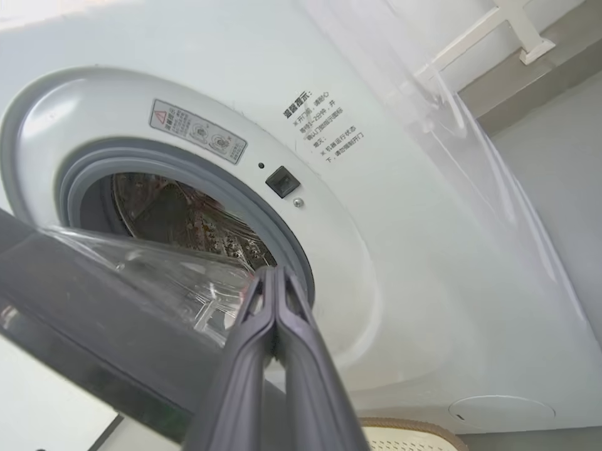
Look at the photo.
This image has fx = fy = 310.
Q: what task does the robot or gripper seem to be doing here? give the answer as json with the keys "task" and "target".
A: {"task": "handling the open door of a front-loading washer", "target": "washing machine door"}
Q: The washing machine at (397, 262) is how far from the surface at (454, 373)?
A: 17.4 cm
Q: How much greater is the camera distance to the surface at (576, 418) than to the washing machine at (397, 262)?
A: 9.0 cm
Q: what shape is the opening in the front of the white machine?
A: it's round.
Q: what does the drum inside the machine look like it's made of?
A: it looks like shiny metal.
